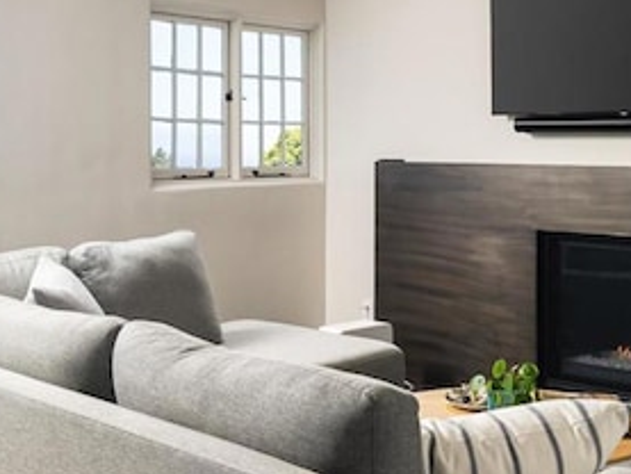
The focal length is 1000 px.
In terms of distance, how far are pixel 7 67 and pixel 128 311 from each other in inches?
61.4

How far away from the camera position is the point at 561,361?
17.2ft

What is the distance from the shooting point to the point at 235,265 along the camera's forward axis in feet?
19.0

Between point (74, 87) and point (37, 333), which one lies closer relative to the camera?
point (37, 333)

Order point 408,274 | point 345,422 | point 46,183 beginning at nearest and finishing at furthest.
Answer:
point 345,422 < point 46,183 < point 408,274

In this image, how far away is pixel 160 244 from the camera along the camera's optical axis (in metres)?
4.15

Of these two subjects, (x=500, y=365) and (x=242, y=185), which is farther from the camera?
(x=242, y=185)

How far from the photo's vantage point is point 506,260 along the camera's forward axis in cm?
526

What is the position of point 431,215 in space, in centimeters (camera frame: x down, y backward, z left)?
(-12, -560, -65)

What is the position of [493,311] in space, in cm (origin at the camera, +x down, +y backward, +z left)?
(39, -534, -94)

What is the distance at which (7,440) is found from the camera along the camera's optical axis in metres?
2.17

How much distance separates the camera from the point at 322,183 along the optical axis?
6.24 m

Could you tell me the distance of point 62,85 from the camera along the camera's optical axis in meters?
4.89

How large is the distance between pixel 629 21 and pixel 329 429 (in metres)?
3.59

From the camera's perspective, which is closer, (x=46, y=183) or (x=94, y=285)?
(x=94, y=285)

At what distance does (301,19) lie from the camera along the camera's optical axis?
607 centimetres

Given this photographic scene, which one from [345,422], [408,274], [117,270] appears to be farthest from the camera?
[408,274]

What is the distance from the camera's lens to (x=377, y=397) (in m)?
1.62

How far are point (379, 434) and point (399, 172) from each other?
4.22 m

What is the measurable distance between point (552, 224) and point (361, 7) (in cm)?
183

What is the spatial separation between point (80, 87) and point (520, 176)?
2.29 meters

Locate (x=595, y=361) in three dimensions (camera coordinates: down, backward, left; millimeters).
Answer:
(624, -5164, -1422)

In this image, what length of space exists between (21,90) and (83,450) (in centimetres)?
315
